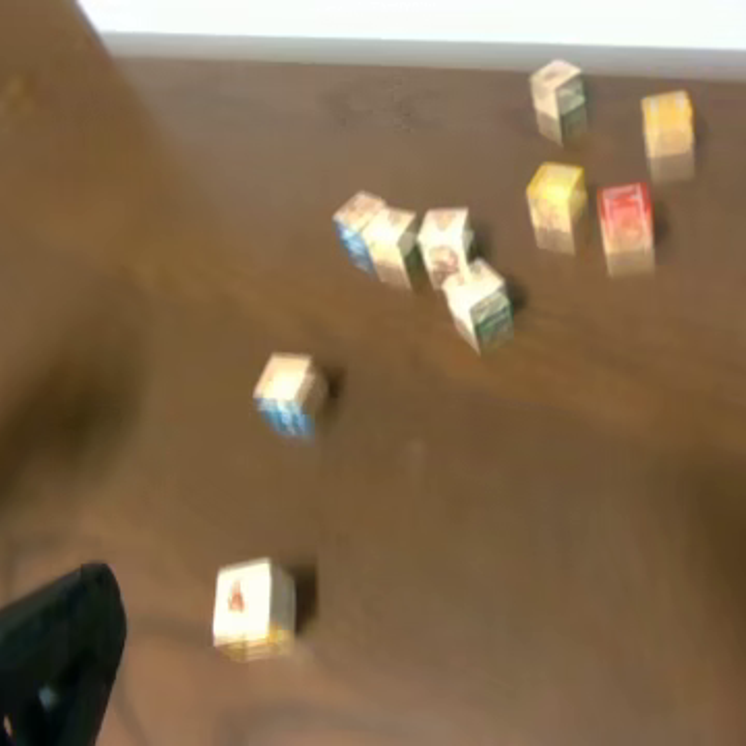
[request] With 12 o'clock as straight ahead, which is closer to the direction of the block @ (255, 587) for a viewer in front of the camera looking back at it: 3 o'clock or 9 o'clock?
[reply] 3 o'clock
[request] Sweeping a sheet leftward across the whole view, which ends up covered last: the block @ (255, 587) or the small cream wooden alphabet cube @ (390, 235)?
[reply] the block
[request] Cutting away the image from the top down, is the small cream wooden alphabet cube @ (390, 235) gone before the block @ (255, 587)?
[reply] yes
